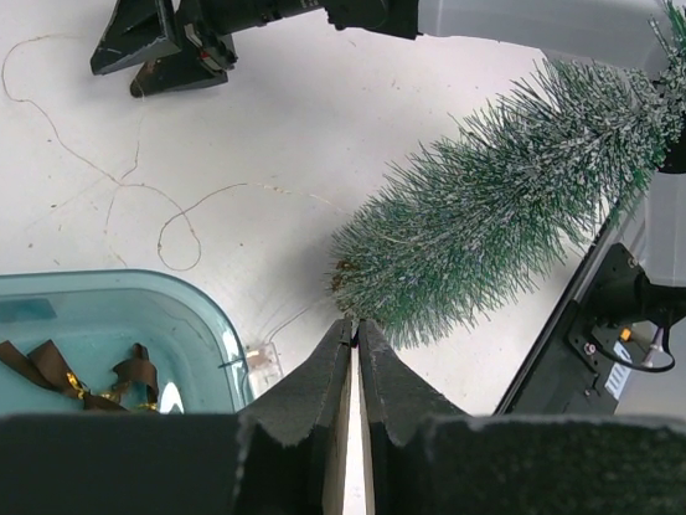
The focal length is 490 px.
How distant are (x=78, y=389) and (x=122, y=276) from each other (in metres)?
0.10

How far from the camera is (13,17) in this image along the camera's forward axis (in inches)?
17.31

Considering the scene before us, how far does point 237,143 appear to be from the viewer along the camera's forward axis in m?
0.50

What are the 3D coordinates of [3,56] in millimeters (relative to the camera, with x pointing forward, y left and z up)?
(427, 291, 172)

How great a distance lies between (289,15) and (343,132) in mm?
160

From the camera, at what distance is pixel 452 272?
1.091 feet

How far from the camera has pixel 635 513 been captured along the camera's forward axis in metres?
0.03

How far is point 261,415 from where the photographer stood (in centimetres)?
7.8

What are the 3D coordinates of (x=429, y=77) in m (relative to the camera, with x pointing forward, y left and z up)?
(0.634, -0.113, 0.233)

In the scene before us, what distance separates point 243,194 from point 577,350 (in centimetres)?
45.1

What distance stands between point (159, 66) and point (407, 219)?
27.3 cm

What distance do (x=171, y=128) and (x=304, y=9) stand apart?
0.554 ft

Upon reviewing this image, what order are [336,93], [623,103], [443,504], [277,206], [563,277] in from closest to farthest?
[443,504] < [623,103] < [277,206] < [336,93] < [563,277]

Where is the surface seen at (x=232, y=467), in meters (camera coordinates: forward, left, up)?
(0.031, 0.007, -0.014)

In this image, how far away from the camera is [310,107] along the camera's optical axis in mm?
545

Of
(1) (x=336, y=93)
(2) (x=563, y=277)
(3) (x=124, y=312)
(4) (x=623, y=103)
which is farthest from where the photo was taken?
(2) (x=563, y=277)

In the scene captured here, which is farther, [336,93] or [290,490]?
[336,93]

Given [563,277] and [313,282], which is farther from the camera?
[563,277]

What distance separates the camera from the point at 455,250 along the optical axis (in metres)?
0.31

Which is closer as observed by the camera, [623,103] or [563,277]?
[623,103]

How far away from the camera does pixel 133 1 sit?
1.280 ft

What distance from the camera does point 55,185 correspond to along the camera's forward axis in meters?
0.42

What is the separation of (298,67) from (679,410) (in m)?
0.69
